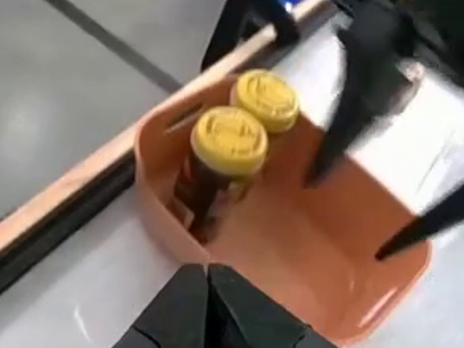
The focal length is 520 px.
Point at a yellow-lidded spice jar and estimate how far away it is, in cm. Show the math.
Location: (224, 162)
Opposite edges: (190, 154), (244, 190)
Span in the image = sqrt((244 - 190)**2 + (190 - 154)**2) = 65 px
Physical span ~ 4.4 cm
Distance from the camera = focal length * physical span / span in the image = 520 * 4.4 / 65 = 35.2 cm
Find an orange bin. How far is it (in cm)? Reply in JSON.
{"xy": [302, 235], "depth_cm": 43.4}
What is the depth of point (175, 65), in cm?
181.7
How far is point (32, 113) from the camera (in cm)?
156.3
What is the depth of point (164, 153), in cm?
41.0
